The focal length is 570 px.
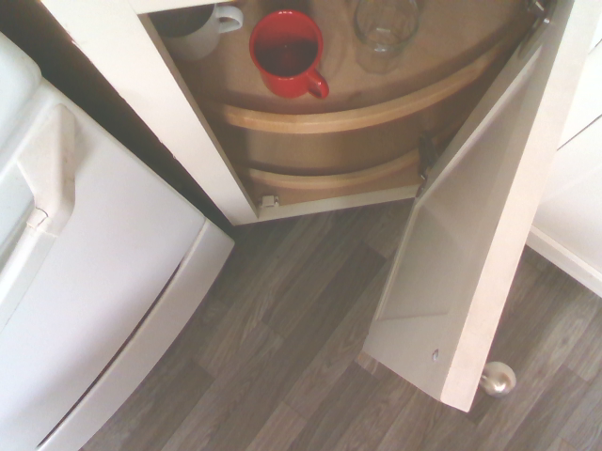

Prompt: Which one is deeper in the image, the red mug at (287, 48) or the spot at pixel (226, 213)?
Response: spot at pixel (226, 213)

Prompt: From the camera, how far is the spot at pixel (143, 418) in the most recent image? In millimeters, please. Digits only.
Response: 1114

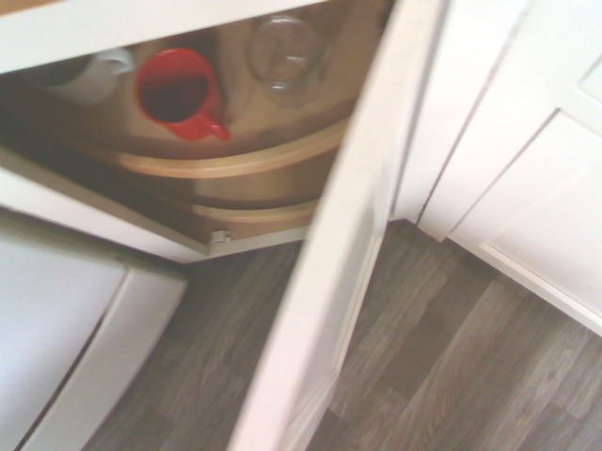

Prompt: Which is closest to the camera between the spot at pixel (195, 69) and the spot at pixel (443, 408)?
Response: spot at pixel (195, 69)

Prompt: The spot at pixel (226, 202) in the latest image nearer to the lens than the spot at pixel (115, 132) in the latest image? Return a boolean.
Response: False

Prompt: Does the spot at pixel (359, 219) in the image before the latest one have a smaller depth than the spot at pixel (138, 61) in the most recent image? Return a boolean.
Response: False

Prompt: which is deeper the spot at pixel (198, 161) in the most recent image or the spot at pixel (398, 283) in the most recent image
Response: spot at pixel (398, 283) in the most recent image

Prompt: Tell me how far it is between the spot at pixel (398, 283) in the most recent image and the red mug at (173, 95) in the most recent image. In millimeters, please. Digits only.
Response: 560

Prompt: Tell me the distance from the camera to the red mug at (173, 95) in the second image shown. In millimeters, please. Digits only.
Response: 697

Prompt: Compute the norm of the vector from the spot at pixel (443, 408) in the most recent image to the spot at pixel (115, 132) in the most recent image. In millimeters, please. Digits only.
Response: 718

